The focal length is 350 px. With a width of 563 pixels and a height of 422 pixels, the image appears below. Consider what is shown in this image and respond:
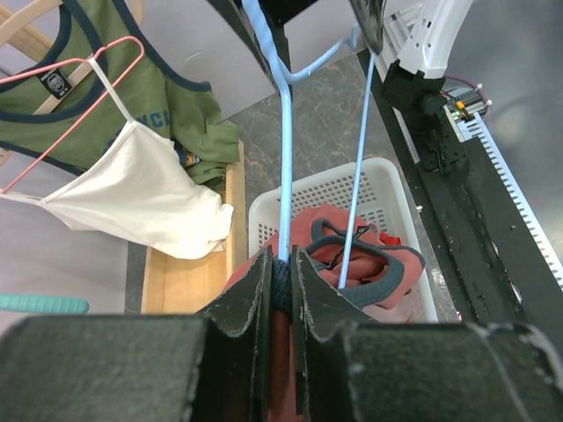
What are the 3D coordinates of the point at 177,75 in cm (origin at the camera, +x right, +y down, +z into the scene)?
(-19.1, -23.9, 59.9)

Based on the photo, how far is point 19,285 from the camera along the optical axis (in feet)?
2.151

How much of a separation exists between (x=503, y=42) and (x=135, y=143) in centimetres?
69.3

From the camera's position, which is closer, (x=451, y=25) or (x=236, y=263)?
(x=451, y=25)

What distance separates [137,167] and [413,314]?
20.21 inches

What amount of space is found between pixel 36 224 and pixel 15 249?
0.229 feet

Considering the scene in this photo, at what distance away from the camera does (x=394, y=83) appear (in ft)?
1.780

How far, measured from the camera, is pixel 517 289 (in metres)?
0.486

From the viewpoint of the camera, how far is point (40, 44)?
21.11 inches

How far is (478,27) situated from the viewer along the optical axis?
669 mm

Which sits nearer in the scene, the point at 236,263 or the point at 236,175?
the point at 236,263

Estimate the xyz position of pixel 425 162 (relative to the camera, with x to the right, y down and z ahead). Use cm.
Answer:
(24.8, -8.9, 61.3)

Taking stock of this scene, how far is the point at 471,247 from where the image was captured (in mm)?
534

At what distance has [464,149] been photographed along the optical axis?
0.590 m

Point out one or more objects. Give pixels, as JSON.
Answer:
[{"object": "hanger", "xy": [283, 132]}]

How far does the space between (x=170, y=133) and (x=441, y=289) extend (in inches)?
21.82

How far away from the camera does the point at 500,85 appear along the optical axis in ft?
1.986

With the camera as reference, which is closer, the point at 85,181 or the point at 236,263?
the point at 85,181
